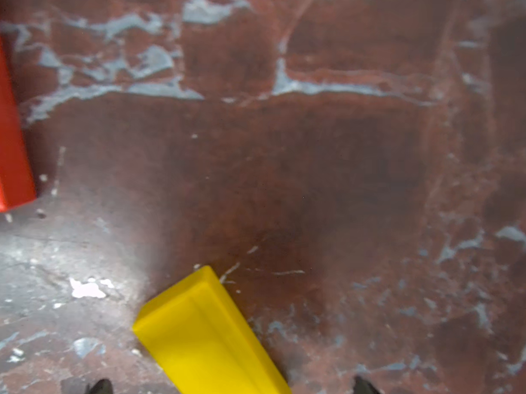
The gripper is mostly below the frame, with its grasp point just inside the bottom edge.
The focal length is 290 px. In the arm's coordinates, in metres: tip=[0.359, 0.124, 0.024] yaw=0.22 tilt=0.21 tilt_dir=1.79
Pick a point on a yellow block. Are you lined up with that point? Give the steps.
Yellow block: pixel (215, 359)
Spot straight below the gripper: (232, 385)
Error right in the image ≈ -0.005 m
Error up in the image ≈ 0.009 m
Image right, in the arm's axes = (cos(yaw), sin(yaw)) = (cos(0.22), sin(0.22)) = (0.976, 0.218)
Image up, in the arm's axes = (-sin(yaw), cos(yaw)) = (-0.218, 0.976)
Move = error right × image right + error up × image up = -0.005 × (0.976, 0.218) + 0.009 × (-0.218, 0.976) = (-0.007, 0.008) m
Target = tip + move = (0.359, 0.124) + (-0.007, 0.008) = (0.352, 0.132) m
Length of the move = √((-0.007)² + 0.008²) = 0.011 m
Lined up (within 0.02 m)? 0.011 < 0.02, so yes
